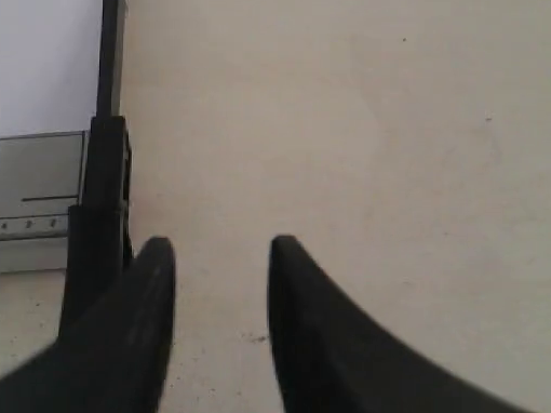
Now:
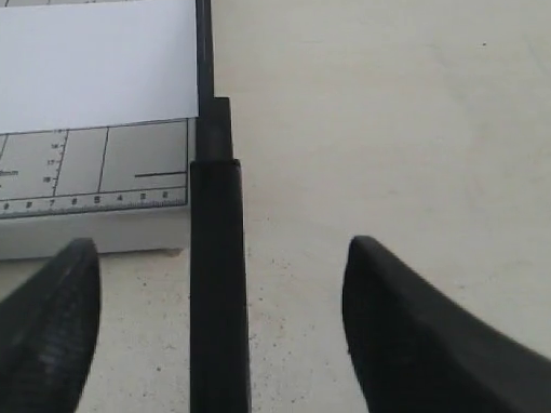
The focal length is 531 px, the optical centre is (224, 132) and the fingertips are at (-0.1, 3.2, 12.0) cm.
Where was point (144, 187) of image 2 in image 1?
[31, 214]
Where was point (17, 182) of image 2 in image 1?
out of view
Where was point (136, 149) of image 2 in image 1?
[26, 168]
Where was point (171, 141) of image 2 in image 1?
[65, 158]
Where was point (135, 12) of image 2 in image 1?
out of view
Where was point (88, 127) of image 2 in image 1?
out of view
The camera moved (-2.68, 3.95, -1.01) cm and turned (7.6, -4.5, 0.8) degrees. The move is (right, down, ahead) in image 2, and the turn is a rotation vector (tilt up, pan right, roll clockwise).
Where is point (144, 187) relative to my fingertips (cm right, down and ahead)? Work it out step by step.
Same point in image 1: (31, 214)
Lens distortion: small
Corrected for the turn = (31, 214) rotated by (-7.6, 4.5, -0.8) degrees = (74, 287)
Parallax in y = 287 − 187 = 100 px
Pixels from centre = 287 − 132 = 155 px
Depth = (focal length × move down − pixels from centre × move ahead) ÷ parallax = (531 × 3.95 − 155 × (-1.01)) ÷ 100 = (2097.45 − (-156.55)) ÷ 100 = 2254 ÷ 100 = 22.5 cm
Right of the camera = (x − centre x) × depth ÷ focal length = (144 − 224) × 22.5 ÷ 531 = -3.4 cm
Down from the camera = (y − centre y) × depth ÷ focal length = (187 − 132) × 22.5 ÷ 531 = 2.3 cm
Offset = (right, down, depth) − fingertips = (-3.4, 2.3, 22.5) − (-0.1, 3.2, 12.0) = (-3.3, -0.9, 10.5) cm
Between the fingers? no
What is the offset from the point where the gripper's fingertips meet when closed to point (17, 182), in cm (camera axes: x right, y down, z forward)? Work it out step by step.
Same point in image 1: out of view, so can't triangulate
Depth by eye ≈ 23.6 cm
Right of the camera = (x − centre x) × depth ÷ focal length = (17 − 224) × 23.6 ÷ 531 = -9.2 cm
Down from the camera = (y − centre y) × depth ÷ focal length = (182 − 132) × 23.6 ÷ 531 = 2.2 cm
Offset = (right, down, depth) − fingertips = (-9.2, 2.2, 23.6) − (-0.1, 3.2, 12.0) = (-9.1, -1.0, 11.6) cm
Between the fingers? no
